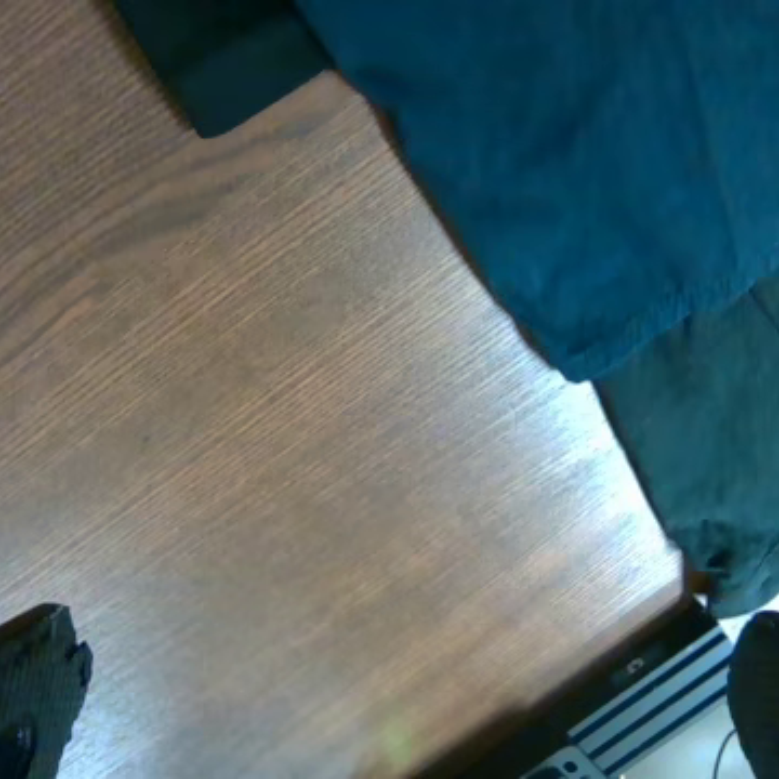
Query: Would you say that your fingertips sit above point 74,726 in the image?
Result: Yes.
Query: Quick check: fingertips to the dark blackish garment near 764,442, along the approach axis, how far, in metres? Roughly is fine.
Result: Approx. 0.23 m.
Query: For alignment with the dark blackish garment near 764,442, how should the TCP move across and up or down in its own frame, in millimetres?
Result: Move the gripper 173 mm to the right and 94 mm down.
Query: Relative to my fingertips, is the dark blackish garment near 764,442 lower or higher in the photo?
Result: In the photo, the dark blackish garment near 764,442 appears higher than the fingertips.
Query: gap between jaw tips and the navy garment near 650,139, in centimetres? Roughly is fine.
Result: 23 cm in a straight line.
